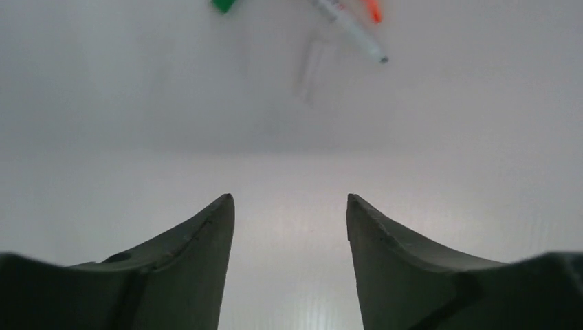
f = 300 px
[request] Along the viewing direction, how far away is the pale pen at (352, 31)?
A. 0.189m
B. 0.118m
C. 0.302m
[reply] A
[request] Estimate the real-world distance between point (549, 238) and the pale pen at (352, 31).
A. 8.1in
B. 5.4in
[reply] A
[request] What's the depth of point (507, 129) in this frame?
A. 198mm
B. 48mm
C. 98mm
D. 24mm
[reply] A
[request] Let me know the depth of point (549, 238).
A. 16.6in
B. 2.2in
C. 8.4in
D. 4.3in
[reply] C
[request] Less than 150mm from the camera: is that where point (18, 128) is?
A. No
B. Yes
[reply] A
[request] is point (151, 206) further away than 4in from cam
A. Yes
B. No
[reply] A
